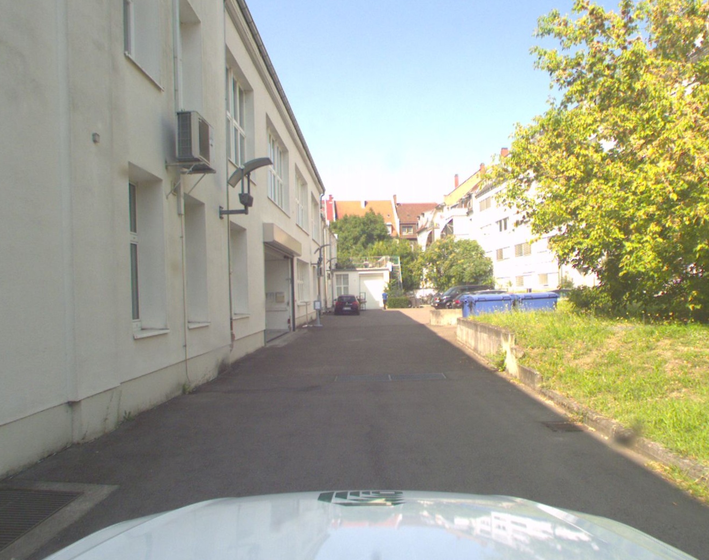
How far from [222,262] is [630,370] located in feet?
25.8

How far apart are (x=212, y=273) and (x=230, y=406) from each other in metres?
3.82

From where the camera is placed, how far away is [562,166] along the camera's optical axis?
11400mm

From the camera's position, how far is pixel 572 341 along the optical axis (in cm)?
897

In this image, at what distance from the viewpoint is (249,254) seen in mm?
14243

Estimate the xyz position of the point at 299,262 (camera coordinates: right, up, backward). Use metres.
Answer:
(-2.84, 0.89, -26.45)

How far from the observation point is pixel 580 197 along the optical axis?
35.8ft

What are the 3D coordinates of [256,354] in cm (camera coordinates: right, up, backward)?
(-259, -195, -1357)

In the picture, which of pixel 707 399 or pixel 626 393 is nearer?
pixel 707 399

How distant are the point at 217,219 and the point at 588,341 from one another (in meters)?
7.47

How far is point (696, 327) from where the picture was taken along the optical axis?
28.7ft

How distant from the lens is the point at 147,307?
26.1 feet

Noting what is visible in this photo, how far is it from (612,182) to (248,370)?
8.66m

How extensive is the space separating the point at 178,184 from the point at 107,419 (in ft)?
13.5

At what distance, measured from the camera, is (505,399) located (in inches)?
296

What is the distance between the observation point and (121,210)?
6640mm

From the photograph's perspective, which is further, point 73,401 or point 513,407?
point 513,407

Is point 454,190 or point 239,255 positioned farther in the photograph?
point 454,190

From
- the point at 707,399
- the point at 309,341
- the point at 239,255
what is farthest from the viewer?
the point at 309,341

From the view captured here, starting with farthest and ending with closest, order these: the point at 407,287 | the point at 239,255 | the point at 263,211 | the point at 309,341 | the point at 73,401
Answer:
the point at 407,287 → the point at 309,341 → the point at 263,211 → the point at 239,255 → the point at 73,401

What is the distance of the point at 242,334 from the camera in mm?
13079

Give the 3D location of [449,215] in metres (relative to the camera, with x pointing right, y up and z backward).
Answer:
(12.27, 8.15, -67.30)

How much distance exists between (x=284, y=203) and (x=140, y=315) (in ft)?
47.1
